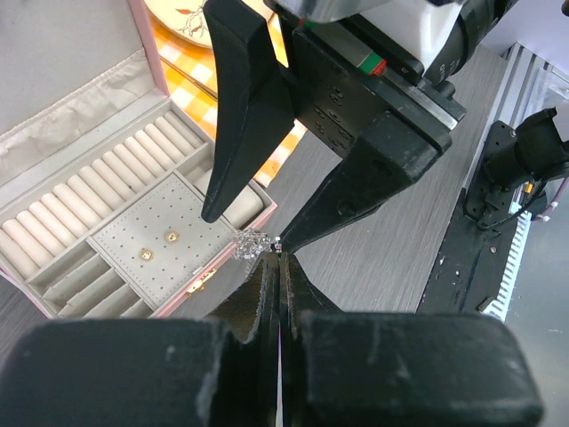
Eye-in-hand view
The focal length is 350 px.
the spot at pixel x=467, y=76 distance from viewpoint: 625 millimetres
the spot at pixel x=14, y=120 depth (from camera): 294 millimetres
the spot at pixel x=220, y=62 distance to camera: 135 millimetres
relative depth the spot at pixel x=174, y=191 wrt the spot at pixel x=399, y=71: 254 millimetres
